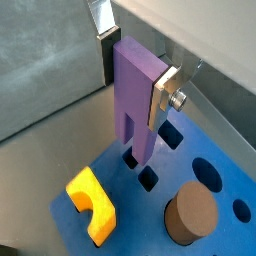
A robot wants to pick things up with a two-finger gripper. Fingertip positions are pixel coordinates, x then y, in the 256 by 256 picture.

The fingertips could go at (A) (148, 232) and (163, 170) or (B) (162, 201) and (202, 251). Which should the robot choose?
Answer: B

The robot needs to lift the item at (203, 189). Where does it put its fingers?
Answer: [[169, 185], [205, 252]]

